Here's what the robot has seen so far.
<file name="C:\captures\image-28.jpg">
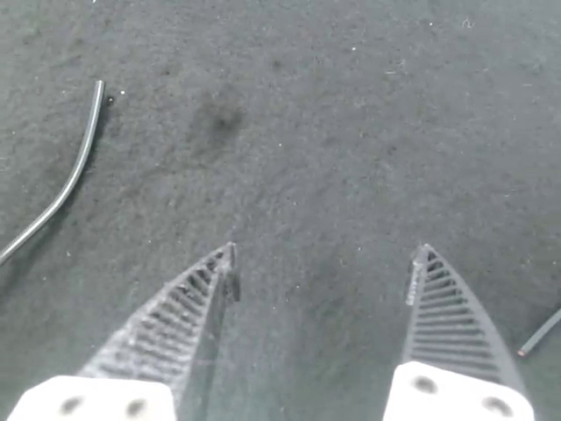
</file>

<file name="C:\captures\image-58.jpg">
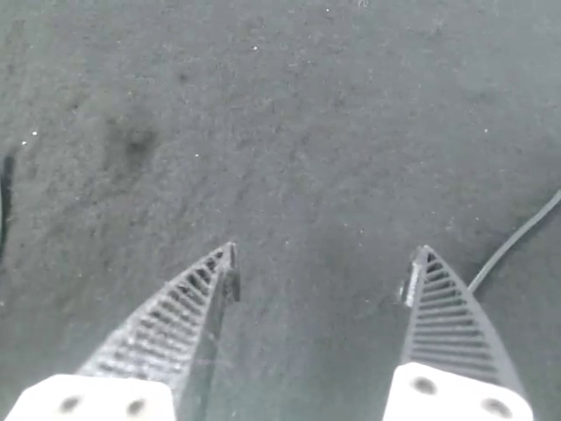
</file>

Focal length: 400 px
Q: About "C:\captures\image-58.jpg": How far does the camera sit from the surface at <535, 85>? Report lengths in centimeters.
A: 19.5 centimetres
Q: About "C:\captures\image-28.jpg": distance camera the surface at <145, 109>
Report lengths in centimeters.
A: 19.6 centimetres
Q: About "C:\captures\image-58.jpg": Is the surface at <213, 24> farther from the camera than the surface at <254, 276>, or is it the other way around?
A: the surface at <213, 24>
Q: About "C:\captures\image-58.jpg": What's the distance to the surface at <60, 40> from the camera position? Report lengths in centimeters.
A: 21.9 centimetres
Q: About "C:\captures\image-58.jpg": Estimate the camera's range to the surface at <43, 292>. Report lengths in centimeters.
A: 17.4 centimetres
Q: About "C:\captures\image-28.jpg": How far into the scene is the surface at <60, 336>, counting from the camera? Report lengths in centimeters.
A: 16.3 centimetres
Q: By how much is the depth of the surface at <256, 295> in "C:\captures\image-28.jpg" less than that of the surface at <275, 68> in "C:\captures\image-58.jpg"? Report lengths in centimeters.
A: 3.9 centimetres
